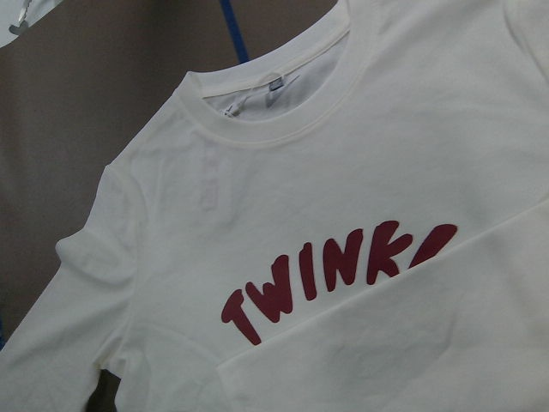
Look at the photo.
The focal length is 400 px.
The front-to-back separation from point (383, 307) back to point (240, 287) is 2.0 inches.
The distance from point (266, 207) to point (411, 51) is 6.8 inches.
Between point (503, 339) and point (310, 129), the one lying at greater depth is point (310, 129).
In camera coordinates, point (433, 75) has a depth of 12.1 inches.
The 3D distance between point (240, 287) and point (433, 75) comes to 9.3 inches.
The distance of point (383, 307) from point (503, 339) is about 3.2 inches.
